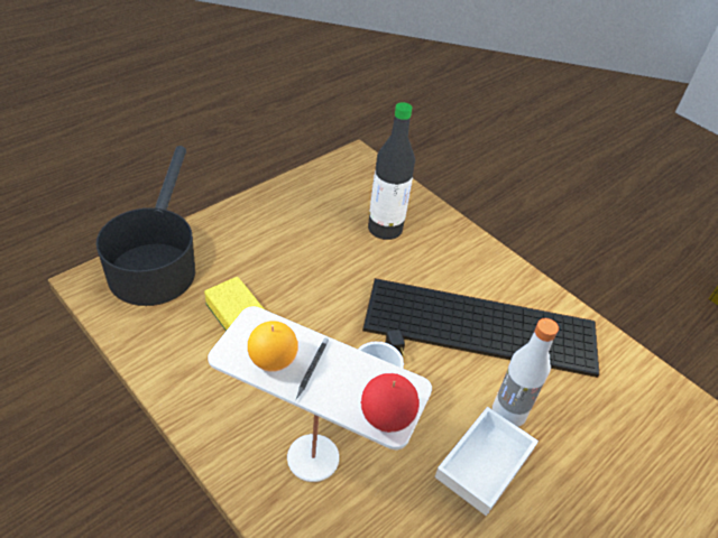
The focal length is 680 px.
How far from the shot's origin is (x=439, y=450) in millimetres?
1096

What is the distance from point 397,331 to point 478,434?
8.91 inches

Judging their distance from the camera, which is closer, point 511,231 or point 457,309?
point 457,309

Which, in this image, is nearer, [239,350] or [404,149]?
[239,350]

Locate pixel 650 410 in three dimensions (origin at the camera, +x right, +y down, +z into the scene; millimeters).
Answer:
(509, 248, 1184)

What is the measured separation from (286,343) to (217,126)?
7.147 feet

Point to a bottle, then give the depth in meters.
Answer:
[526, 376], 1.038 meters

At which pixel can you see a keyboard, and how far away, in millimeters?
(478,325), 1265 millimeters

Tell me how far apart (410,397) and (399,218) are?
64.2cm

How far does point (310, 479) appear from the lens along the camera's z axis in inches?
40.69

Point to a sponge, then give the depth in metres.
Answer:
[229, 302], 1.226 metres

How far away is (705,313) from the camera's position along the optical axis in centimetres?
233.7

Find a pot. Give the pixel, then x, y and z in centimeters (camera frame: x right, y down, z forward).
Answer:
[149, 249], at (-41.6, -3.9, 134.8)

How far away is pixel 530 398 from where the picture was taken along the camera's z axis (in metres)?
1.076

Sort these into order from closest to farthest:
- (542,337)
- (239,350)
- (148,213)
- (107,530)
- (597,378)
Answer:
1. (239,350)
2. (542,337)
3. (597,378)
4. (148,213)
5. (107,530)

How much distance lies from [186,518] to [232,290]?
757mm

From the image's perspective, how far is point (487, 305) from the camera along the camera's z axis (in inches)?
51.28

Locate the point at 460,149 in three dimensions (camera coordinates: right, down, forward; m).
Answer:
(0.433, -0.510, 2.889)

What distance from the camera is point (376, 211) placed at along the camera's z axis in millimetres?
1388

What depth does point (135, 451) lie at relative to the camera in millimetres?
1801

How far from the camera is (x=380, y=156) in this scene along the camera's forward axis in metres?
1.307
